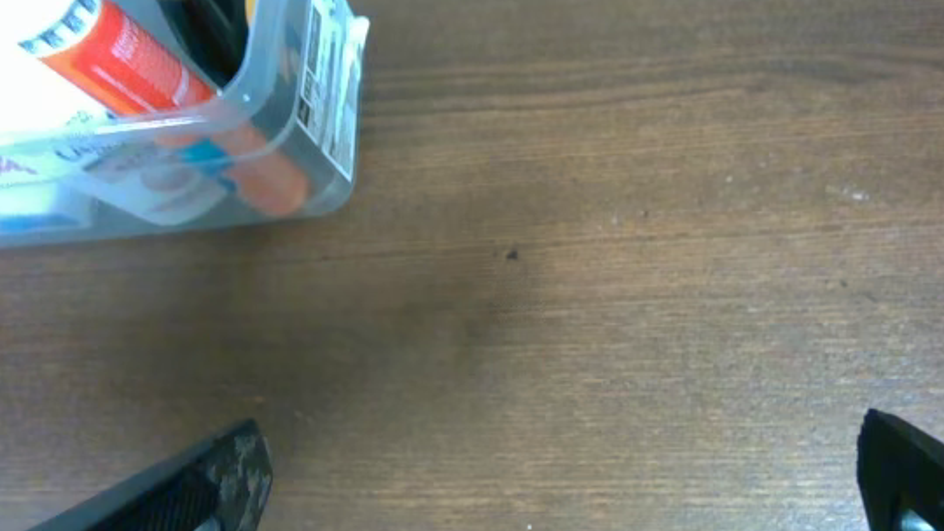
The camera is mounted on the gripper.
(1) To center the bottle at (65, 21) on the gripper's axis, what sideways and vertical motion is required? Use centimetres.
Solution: Left by 12.6 cm / up by 6.3 cm
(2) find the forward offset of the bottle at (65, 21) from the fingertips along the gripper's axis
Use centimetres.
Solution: 8.7 cm
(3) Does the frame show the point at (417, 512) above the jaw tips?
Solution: No
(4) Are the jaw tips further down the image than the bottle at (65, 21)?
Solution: Yes
